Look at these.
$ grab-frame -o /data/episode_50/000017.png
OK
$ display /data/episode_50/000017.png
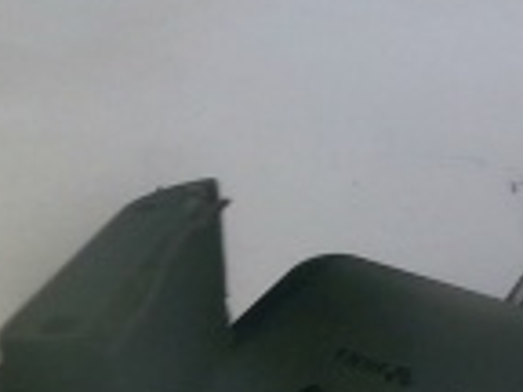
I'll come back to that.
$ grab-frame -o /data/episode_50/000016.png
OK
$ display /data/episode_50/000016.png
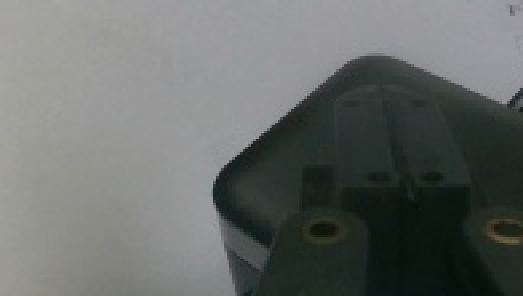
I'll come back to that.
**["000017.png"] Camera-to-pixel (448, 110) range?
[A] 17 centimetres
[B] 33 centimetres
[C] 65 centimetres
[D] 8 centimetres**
B

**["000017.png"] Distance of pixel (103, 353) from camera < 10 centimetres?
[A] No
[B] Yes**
B

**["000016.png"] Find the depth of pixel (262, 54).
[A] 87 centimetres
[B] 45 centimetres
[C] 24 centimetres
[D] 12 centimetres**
C

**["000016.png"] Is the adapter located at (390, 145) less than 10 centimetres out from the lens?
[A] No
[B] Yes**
B

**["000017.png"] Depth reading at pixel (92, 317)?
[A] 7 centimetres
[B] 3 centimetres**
A

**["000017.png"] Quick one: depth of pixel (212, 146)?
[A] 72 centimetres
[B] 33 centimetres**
B

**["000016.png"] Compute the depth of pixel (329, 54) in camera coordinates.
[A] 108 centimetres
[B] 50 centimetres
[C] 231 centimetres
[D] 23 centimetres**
D

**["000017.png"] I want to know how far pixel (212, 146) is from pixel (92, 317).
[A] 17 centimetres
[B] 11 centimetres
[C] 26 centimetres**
C

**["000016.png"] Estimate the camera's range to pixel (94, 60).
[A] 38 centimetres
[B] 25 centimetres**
B

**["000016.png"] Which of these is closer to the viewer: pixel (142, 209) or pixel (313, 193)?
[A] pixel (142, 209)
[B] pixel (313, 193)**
B

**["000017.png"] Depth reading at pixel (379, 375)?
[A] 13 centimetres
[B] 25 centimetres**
A

